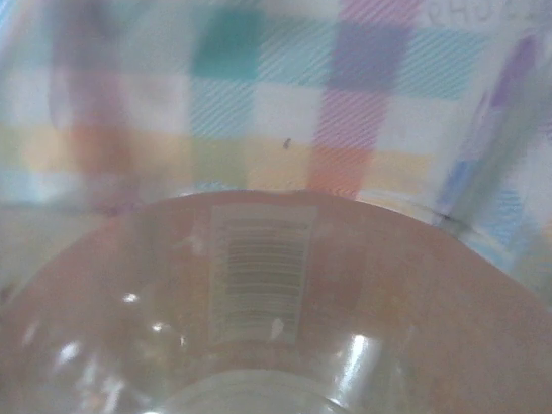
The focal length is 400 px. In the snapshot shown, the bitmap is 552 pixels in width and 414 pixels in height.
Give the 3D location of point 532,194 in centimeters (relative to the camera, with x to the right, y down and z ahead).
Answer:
(32.3, -1.6, 51.2)

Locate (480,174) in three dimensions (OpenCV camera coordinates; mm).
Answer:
(291, -47, 576)

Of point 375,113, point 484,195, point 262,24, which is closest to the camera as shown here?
point 262,24

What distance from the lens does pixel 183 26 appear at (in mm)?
452

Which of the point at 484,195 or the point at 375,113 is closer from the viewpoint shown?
the point at 375,113

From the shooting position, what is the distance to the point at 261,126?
54.3 centimetres

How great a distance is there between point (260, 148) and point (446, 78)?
25.5cm

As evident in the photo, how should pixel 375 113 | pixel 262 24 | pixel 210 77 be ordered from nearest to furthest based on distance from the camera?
1. pixel 262 24
2. pixel 210 77
3. pixel 375 113

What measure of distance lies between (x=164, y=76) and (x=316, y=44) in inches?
7.53

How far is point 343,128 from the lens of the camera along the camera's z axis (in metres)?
0.55

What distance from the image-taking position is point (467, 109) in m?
0.53

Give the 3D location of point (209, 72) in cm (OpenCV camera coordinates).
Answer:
(-8.3, -16.8, 49.0)

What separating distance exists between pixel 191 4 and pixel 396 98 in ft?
0.91

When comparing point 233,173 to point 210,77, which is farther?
point 233,173

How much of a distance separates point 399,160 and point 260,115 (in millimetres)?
214

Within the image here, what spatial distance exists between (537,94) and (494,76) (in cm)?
5.2

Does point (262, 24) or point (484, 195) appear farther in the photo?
point (484, 195)

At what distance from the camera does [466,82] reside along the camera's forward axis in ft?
1.66

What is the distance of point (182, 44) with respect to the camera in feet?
1.53

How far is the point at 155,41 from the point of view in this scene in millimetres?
462

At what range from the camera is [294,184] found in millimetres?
614

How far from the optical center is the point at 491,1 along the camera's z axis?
440 mm

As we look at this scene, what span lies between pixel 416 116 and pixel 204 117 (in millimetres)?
282
